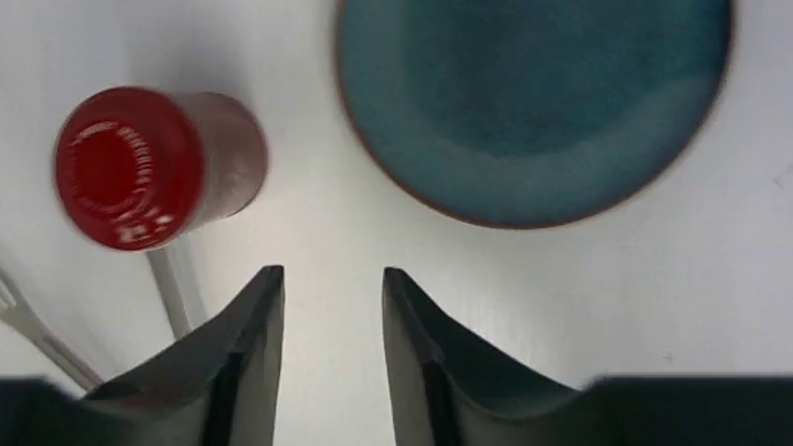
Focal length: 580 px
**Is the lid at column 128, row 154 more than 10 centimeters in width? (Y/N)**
N

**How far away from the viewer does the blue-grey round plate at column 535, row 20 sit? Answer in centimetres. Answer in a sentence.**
The range from the camera to the blue-grey round plate at column 535, row 20 is 33.6 centimeters.

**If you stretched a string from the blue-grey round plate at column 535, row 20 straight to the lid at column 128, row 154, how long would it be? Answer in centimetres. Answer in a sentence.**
The actual distance between the blue-grey round plate at column 535, row 20 and the lid at column 128, row 154 is close to 23.8 centimeters.

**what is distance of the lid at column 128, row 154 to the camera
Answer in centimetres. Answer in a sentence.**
The lid at column 128, row 154 is at a depth of 27.5 centimeters.

